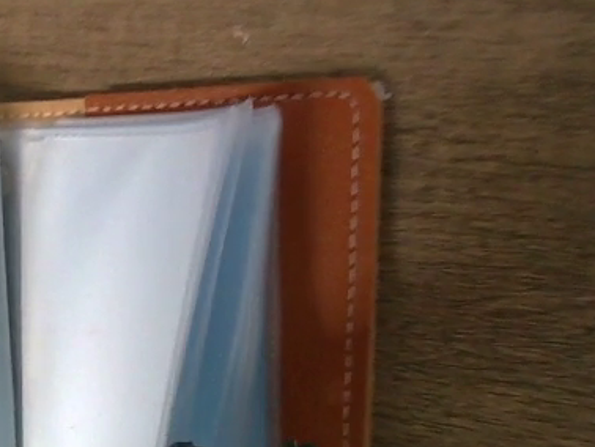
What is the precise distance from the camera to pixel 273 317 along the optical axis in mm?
111

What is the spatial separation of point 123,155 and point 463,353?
72mm

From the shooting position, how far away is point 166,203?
0.113 metres

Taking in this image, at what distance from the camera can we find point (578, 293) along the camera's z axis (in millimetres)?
102

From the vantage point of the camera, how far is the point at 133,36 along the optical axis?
0.124 meters

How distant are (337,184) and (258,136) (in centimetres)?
1.6

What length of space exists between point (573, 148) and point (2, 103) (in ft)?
0.378

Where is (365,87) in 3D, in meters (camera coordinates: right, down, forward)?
(0.012, -0.023, 0.110)

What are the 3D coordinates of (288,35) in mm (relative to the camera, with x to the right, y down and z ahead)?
(-2, -34, 115)

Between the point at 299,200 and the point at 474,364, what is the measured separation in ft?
0.135

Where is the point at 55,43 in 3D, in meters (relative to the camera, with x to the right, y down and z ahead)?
(-0.052, -0.039, 0.129)

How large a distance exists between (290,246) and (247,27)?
4.2 centimetres

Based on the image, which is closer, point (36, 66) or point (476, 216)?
point (476, 216)

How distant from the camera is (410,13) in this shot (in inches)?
4.27

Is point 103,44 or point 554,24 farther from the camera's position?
point 103,44

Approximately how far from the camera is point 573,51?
0.102 meters

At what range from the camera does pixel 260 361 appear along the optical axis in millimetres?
110

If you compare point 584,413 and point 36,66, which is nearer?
point 584,413

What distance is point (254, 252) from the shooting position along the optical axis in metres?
0.108

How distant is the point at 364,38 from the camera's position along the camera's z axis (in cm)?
11.1

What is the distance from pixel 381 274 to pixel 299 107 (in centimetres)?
3.3
